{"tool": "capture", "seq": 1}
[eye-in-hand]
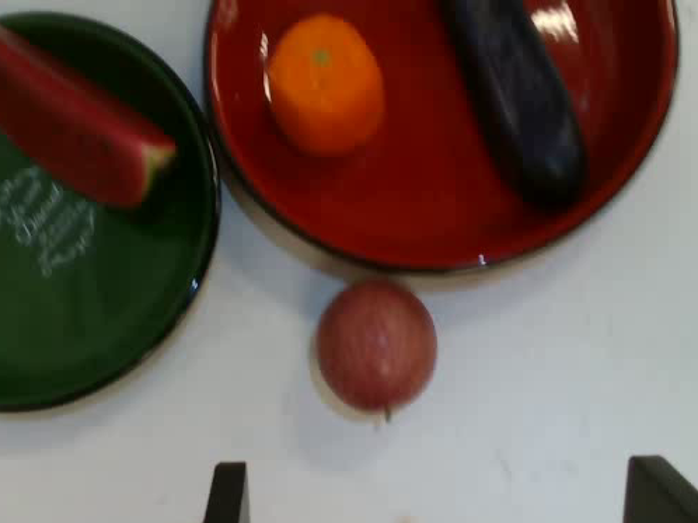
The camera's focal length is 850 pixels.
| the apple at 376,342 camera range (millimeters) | 407 |
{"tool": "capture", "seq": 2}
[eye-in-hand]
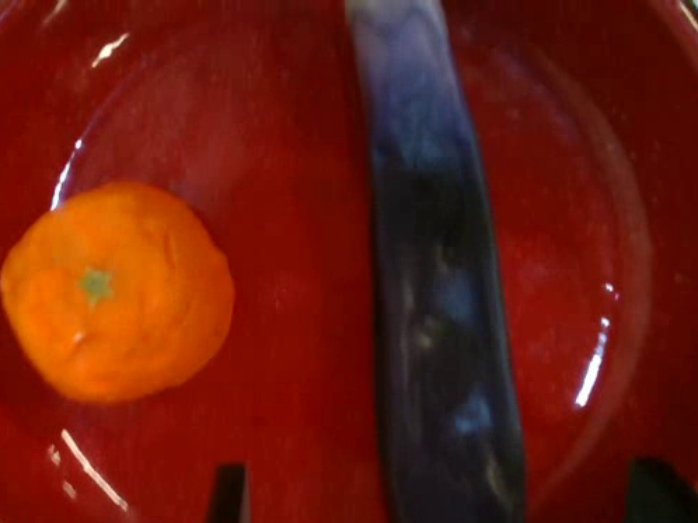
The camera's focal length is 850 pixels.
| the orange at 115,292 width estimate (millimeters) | 63 |
